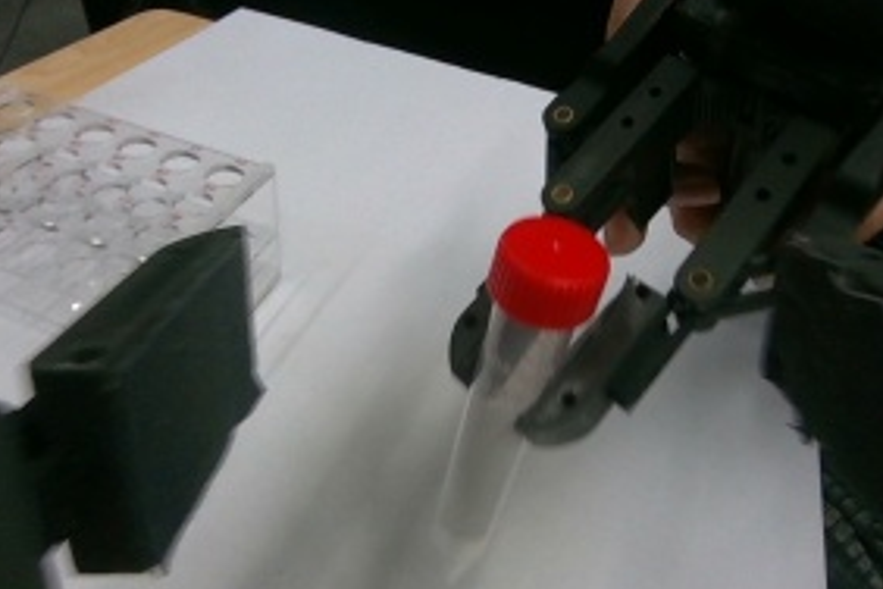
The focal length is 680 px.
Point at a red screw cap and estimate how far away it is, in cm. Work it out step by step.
Position in the image: (552, 258)
Edge pixels: (497, 258), (603, 287)
Apparent size = √((603 - 497)² + (287 - 258)²) = 110 px
True size ≈ 1.9 cm
Depth = focal length · true size / apparent size = 680 · 1.9 / 110 = 11.7 cm
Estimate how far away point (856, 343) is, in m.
0.080
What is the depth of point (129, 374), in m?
0.066
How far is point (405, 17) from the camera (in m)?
1.041
